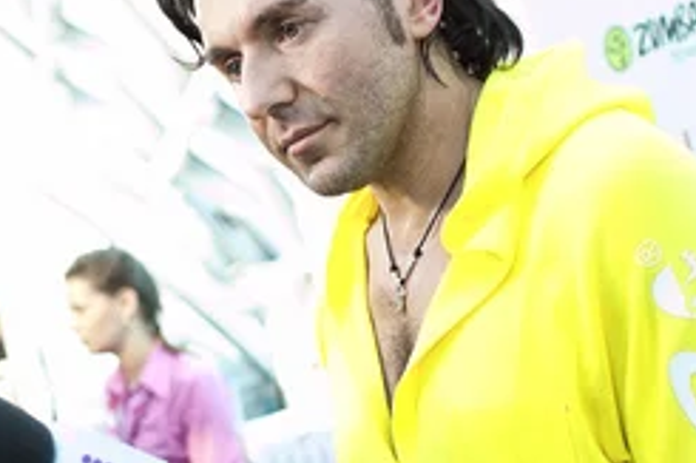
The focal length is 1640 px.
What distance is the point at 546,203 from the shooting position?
151 centimetres

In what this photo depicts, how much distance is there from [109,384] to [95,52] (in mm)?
6450

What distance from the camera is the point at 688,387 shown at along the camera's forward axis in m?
1.39

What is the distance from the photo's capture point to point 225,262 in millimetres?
11523

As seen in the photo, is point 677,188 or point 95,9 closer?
point 677,188

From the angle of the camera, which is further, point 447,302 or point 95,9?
point 95,9

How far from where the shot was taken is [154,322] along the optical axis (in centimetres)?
446

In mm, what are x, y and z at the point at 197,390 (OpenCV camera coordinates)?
(-390, 412, 4221)

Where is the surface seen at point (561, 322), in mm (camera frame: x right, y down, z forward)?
(186, 80, 1458)

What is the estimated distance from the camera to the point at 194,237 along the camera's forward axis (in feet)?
38.4

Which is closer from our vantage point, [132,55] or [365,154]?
[365,154]

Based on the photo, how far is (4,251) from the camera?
34.6 feet

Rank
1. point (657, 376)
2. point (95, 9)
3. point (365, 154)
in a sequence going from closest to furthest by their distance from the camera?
point (657, 376), point (365, 154), point (95, 9)

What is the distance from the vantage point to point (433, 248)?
1.71 meters

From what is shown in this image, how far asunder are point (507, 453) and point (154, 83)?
939 cm

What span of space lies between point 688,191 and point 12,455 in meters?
0.63

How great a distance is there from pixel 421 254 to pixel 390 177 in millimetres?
89

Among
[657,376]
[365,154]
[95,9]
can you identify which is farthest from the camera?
[95,9]

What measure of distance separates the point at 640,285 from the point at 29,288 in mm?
8618

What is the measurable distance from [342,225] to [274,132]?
0.67 ft

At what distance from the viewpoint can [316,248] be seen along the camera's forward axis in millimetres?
3305

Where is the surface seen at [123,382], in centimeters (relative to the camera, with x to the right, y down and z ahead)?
(-62, 42, 451)

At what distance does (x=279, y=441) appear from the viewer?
459 centimetres
